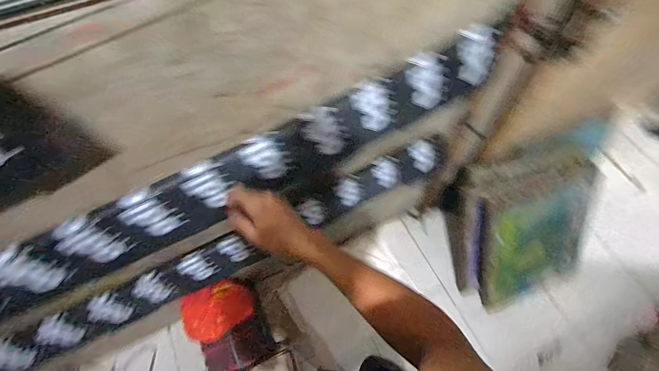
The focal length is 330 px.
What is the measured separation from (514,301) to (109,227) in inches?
60.38

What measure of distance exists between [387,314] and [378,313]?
0.012 metres

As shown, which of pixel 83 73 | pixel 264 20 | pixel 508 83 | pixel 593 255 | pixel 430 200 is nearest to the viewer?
pixel 83 73

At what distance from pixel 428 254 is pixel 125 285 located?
120.8cm

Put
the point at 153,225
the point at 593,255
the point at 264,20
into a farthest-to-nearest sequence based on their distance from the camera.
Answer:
the point at 593,255
the point at 153,225
the point at 264,20

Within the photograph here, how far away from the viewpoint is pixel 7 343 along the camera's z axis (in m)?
0.763

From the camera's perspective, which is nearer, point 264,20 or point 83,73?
point 83,73

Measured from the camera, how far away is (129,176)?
0.644m

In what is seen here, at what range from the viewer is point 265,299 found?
1.329 meters

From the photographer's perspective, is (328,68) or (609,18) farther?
(609,18)

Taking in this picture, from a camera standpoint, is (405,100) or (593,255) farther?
(593,255)

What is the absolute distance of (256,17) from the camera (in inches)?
21.30

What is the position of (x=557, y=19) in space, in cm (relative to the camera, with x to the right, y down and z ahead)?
(53.2, -38.7, 76.8)

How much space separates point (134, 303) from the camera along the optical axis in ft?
2.826

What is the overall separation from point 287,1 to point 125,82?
28.8cm

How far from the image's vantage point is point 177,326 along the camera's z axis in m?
1.335

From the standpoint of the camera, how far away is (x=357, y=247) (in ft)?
4.963

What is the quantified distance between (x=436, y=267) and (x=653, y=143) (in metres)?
1.353

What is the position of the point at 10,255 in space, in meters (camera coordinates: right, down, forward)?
(-0.530, 0.117, 0.548)

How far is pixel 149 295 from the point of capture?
87.2cm

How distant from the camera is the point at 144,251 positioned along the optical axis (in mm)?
697

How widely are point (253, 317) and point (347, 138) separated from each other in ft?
2.976

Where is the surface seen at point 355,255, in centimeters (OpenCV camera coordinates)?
(11.7, 31.8, 149.9)
